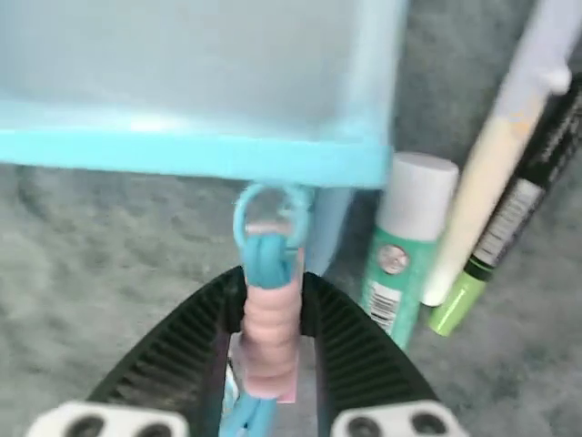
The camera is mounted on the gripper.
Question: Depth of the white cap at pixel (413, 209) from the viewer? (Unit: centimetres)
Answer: About 13.9 cm.

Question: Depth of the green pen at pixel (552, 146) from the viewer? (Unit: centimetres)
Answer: About 13.6 cm.

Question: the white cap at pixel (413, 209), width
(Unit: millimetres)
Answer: 21 mm wide.

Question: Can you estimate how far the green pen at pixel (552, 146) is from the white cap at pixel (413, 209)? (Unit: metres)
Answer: About 0.050 m, straight-line.

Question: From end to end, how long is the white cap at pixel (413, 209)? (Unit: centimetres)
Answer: My estimate is 3.0 cm.

